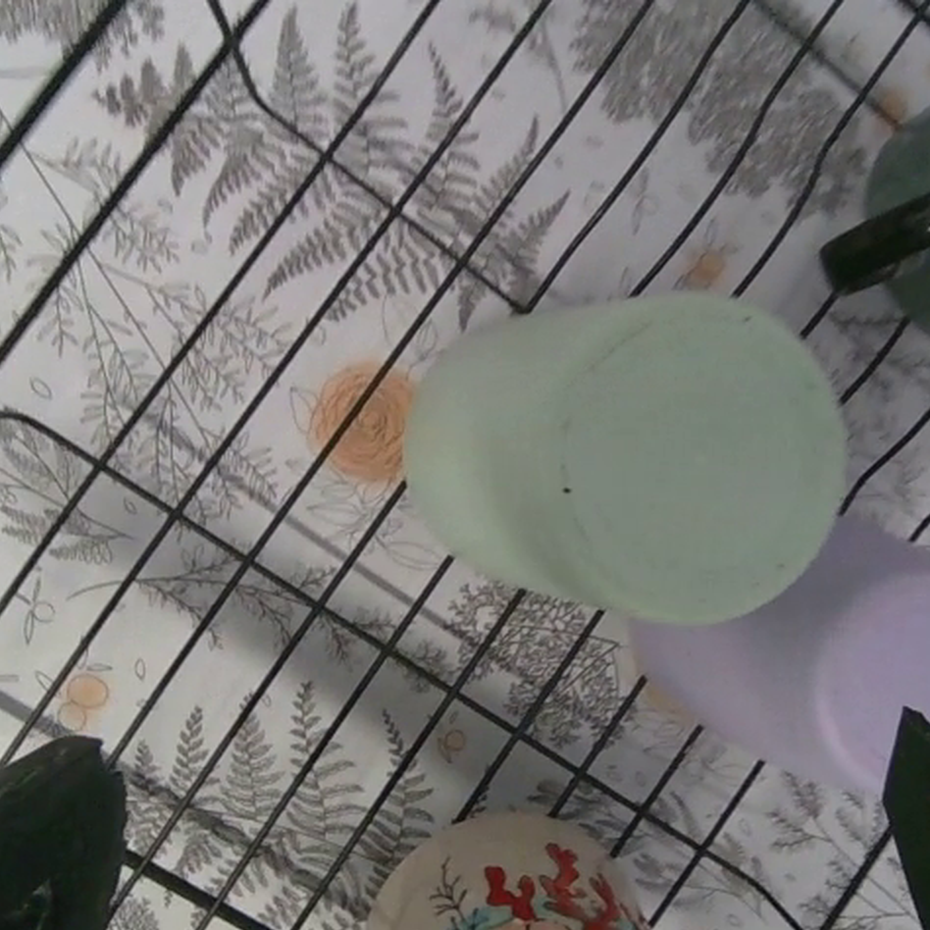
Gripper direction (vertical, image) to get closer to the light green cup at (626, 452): up.
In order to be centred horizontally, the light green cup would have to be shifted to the left.
